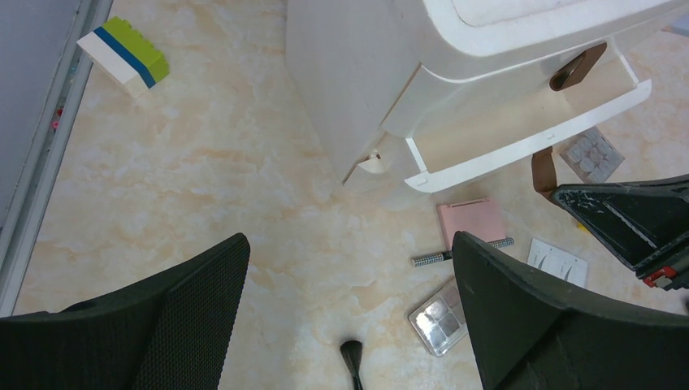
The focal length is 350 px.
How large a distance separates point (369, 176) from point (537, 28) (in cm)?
18.6

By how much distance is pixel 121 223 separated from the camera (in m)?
0.34

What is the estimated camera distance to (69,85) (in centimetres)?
38.3

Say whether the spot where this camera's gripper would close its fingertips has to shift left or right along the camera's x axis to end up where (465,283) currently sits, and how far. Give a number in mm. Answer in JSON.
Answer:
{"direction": "right", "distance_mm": 43}

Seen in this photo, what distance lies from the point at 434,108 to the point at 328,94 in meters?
0.13

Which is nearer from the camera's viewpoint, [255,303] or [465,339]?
[255,303]

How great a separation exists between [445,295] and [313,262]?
15.2cm

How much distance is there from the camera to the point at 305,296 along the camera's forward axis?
1.185 ft

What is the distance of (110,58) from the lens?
0.35 meters

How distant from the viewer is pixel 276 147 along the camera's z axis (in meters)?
0.39

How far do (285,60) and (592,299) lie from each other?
0.40 m

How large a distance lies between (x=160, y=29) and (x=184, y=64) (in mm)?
52

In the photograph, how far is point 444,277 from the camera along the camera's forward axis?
39.6 centimetres

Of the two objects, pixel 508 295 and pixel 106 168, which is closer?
pixel 508 295

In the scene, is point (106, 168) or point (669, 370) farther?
point (106, 168)

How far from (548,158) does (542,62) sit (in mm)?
120

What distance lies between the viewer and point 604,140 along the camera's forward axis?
48.7cm

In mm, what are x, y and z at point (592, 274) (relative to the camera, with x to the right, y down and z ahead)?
(303, 99, 434)

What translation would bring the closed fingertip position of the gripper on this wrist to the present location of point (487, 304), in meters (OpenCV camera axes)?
(0.043, 0.015, -0.039)

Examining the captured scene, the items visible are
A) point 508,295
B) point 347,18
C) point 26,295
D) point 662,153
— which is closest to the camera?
point 508,295

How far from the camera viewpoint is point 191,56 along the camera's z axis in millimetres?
399

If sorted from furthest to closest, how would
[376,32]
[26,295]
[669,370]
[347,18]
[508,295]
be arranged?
[26,295] → [347,18] → [376,32] → [508,295] → [669,370]

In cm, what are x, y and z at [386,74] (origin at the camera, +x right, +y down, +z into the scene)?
(2.2, -7.4, 21.4)

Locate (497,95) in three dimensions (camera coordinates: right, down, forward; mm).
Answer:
(104, -70, 247)

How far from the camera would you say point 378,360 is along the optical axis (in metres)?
0.36

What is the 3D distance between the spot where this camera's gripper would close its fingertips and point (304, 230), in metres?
0.23

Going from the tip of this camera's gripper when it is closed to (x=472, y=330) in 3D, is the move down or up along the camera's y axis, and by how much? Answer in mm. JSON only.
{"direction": "down", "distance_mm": 29}
